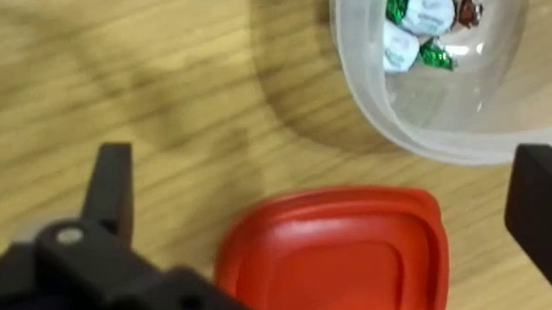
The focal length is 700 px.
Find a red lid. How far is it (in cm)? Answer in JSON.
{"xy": [332, 252], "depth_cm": 32.5}
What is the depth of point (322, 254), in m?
0.324
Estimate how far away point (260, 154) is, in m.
0.307
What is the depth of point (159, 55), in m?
0.285
